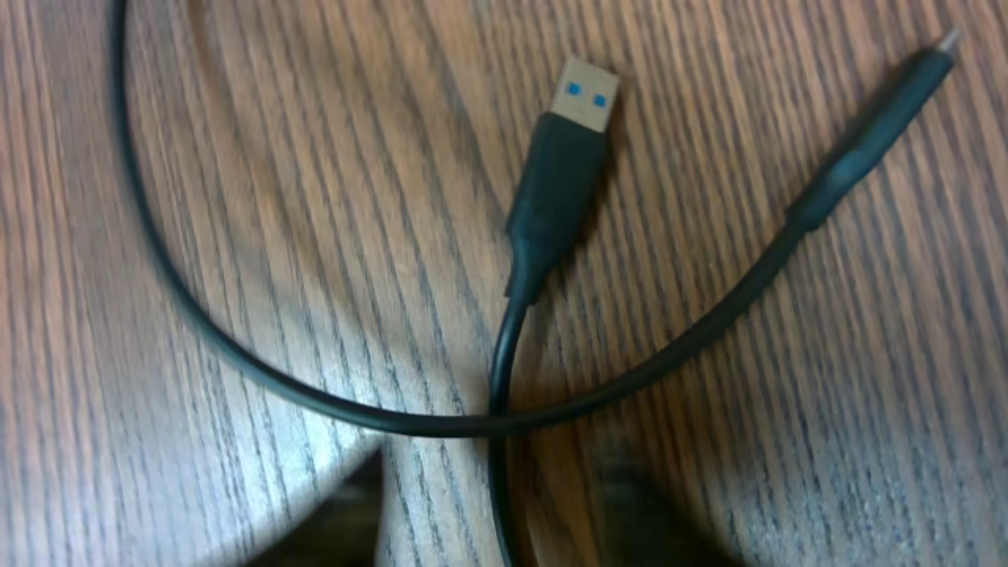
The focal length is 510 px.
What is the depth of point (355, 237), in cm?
12.2
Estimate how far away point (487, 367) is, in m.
0.113
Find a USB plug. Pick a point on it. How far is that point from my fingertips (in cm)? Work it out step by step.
Where the fingertips would meet: pixel (501, 466), depth ~ 9.5 cm
USB plug: pixel (569, 148), depth ~ 10.3 cm
Forward = object depth - fingertip depth = 10.3 - 9.5 = 0.8 cm
Right of the fingertips ~ 1.4 cm
Down from the fingertips ~ -6.1 cm
Straight-line distance = sqrt(forward**2 + right**2 + down**2) = sqrt(0.8**2 + 1.4**2 + (-6.1)**2) = 6.3 cm
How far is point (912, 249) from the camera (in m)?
0.097
